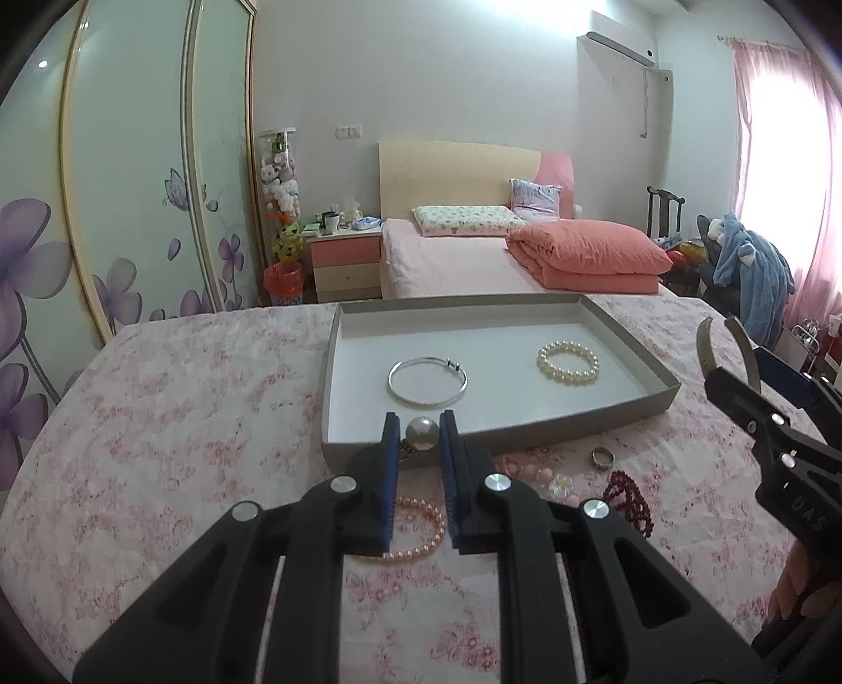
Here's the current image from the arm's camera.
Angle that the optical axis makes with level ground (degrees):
32°
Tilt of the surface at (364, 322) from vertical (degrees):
43°
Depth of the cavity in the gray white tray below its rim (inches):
1.2 in
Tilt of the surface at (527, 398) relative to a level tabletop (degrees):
1°
